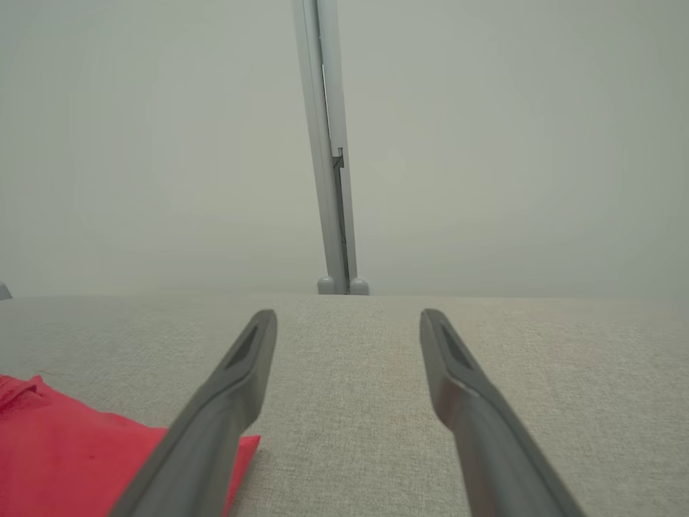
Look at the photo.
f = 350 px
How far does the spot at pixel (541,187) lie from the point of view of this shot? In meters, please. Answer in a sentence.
The distance from the camera to the spot at pixel (541,187) is 0.615 m.
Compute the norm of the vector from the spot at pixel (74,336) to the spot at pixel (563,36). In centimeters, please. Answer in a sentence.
The distance from the spot at pixel (74,336) to the spot at pixel (563,36) is 76.3 cm.
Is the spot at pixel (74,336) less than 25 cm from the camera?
no
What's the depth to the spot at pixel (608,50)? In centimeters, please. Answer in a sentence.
The camera is separated from the spot at pixel (608,50) by 52.6 cm.
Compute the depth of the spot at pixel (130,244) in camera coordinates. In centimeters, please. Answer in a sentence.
Measured from the camera, the spot at pixel (130,244) is 84.5 cm away.
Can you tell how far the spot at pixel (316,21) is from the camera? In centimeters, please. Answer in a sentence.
The z-distance from the camera to the spot at pixel (316,21) is 60.9 cm.
